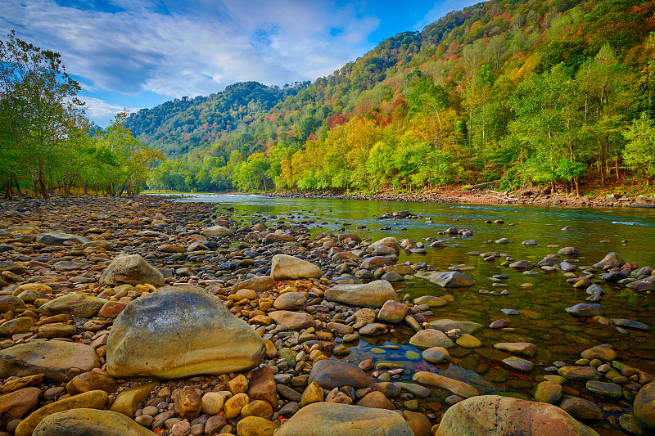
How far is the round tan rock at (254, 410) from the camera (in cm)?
226.4
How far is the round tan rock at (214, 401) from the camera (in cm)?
228.6
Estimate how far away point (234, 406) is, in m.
2.266
